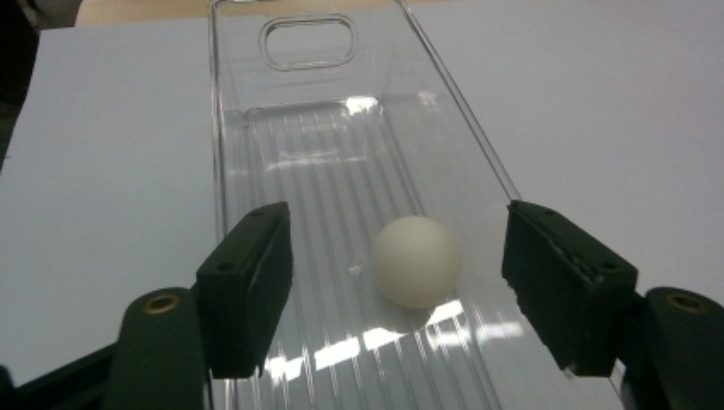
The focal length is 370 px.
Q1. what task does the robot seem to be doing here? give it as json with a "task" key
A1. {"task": "picking up or placing a white ball in a clear plastic bin"}

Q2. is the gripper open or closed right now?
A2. it's open

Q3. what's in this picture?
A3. a gripper's two dark fingers are over a clear, ridged plastic bin with a white ball in it, all on a white surface.

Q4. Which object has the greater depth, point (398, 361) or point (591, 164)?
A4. point (591, 164)

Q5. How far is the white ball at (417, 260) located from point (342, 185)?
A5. 0.078 meters

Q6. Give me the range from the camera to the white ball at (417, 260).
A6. 0.157 meters

